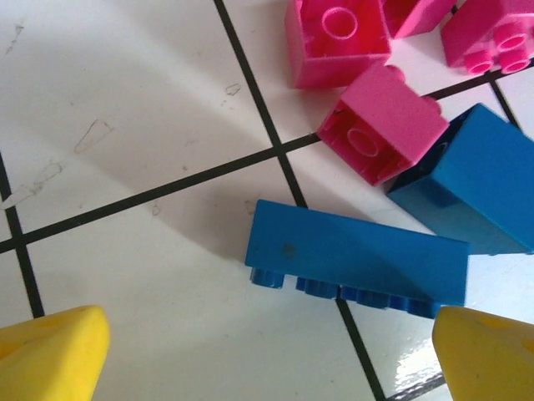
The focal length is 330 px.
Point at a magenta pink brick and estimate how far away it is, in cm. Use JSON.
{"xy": [380, 125], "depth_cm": 10.1}
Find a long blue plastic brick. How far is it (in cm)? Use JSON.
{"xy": [359, 261], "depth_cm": 9.3}
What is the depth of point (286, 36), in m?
0.14
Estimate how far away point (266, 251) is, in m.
0.09
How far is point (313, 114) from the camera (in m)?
0.13
